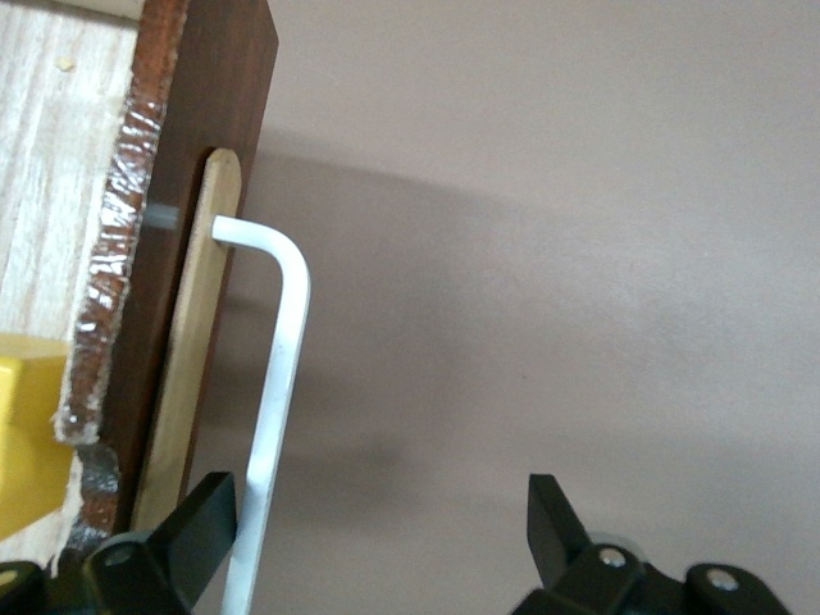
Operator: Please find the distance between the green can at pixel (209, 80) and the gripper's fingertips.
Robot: not in view
Operator: Find a white handle and give the pixel.
Robot: (276, 385)
